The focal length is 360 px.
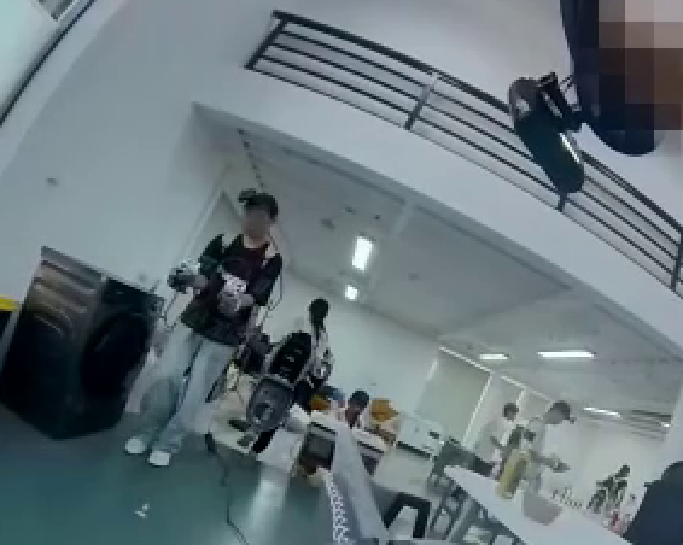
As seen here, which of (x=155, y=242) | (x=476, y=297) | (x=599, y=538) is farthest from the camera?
(x=476, y=297)

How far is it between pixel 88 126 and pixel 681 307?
15.568ft

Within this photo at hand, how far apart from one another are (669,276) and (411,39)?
3404mm

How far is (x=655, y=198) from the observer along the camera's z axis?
3111mm

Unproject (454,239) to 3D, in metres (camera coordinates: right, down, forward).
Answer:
(1.135, -0.356, 3.644)

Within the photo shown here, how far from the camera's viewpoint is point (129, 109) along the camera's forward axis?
226.1cm

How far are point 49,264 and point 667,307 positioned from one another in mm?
4426

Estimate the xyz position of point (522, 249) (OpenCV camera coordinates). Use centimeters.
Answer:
(139.8, -22.4, 269.4)

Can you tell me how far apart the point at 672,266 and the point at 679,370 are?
4.670 ft

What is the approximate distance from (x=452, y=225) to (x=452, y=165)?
742mm

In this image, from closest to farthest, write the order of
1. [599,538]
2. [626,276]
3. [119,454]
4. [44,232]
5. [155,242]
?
[599,538]
[119,454]
[44,232]
[626,276]
[155,242]

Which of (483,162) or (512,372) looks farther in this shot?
(512,372)

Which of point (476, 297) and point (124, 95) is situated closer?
point (124, 95)

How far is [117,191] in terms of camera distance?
2.48m

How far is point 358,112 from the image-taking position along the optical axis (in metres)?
2.90

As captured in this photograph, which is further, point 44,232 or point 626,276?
point 626,276

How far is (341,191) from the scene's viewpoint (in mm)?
3921

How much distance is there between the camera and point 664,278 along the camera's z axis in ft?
9.44

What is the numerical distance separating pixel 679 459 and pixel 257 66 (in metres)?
5.36

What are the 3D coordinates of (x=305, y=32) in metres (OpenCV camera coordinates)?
(-0.360, -2.274, 3.313)

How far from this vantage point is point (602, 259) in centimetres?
262.9

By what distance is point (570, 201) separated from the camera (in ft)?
9.72

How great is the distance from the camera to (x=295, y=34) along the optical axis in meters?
3.28
